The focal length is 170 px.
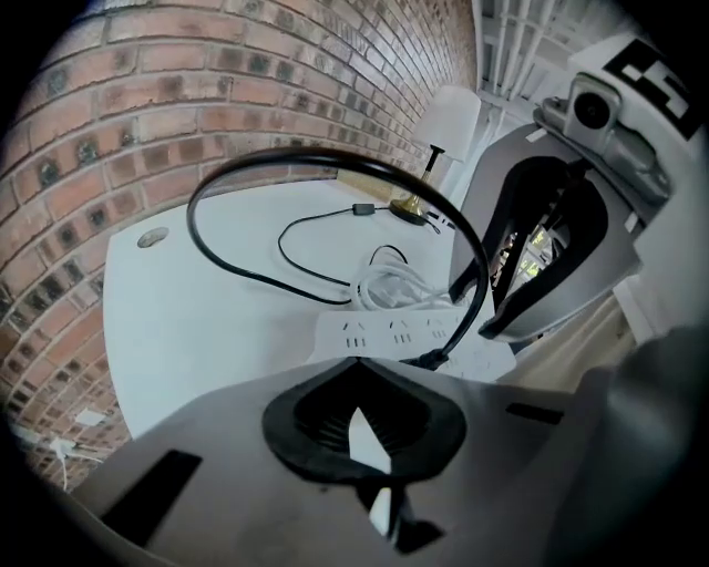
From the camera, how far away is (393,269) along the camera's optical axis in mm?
173

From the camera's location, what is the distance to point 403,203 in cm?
47.2

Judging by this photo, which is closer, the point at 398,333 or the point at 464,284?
the point at 464,284

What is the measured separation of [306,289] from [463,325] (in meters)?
0.159

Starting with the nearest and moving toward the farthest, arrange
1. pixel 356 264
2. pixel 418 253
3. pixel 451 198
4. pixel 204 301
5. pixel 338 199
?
pixel 204 301 → pixel 356 264 → pixel 418 253 → pixel 338 199 → pixel 451 198

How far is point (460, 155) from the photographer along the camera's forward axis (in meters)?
0.326

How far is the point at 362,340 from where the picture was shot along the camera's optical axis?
0.132 m

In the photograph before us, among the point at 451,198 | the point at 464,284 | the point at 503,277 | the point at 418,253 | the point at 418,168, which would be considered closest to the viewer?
the point at 464,284

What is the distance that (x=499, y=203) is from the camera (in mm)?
61

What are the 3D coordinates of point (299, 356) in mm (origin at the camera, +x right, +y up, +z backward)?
(-49, -69, -134)

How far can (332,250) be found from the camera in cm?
25.6

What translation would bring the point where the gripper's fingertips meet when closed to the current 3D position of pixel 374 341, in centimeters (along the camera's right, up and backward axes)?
(0.8, 0.0, -2.4)

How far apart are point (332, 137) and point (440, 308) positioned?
1.944 ft

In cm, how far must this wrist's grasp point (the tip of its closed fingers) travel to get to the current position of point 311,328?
6.9

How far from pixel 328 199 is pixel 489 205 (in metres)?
0.406

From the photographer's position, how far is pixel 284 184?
42.2 cm

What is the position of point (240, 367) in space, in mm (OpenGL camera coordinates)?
(-94, -74, -112)

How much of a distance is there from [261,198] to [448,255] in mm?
454

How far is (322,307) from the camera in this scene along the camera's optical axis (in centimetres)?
17.9

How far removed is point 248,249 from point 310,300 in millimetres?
120

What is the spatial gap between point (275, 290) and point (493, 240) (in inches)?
7.55

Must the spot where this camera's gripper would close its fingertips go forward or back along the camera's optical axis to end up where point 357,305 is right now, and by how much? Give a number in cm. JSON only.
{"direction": "forward", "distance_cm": 5.1}

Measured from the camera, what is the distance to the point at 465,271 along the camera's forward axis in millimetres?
70

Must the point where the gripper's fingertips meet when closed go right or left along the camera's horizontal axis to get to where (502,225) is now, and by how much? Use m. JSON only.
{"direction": "right", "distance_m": 0.059}

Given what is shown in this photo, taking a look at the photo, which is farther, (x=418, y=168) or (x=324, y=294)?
(x=418, y=168)

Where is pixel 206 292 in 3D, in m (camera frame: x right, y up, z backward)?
(-0.160, -0.017, -0.145)

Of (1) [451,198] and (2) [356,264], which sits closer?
(2) [356,264]
